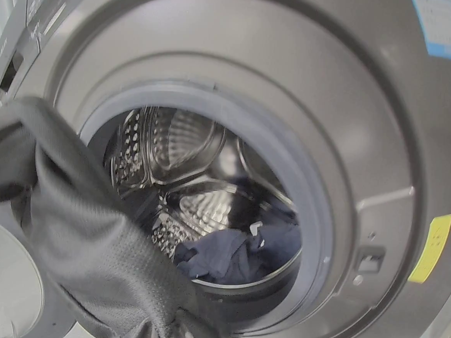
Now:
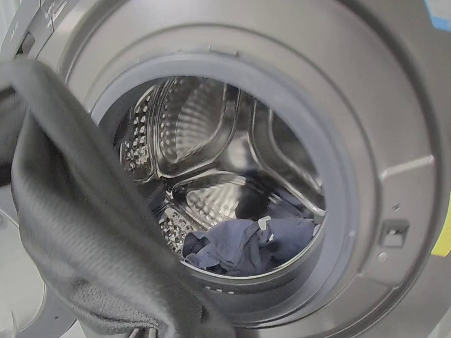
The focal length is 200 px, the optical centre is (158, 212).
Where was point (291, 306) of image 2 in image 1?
[271, 318]
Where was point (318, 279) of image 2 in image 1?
[296, 296]
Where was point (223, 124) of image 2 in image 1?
[214, 132]
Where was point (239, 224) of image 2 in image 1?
[227, 235]
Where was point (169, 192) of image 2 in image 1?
[162, 198]
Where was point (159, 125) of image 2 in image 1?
[151, 133]
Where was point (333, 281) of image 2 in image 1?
[310, 298]
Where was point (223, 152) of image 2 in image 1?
[215, 159]
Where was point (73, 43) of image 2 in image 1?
[59, 65]
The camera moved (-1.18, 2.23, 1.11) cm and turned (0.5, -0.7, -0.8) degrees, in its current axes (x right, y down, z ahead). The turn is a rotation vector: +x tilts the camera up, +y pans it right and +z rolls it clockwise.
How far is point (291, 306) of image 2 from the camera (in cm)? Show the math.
In image 1: (271, 318)
Lens distortion: too large to triangulate
Depth by eye ≈ 16.9 cm
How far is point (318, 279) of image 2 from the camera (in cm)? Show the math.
In image 1: (296, 296)
Lens distortion: too large to triangulate
Depth by eye ≈ 14.0 cm
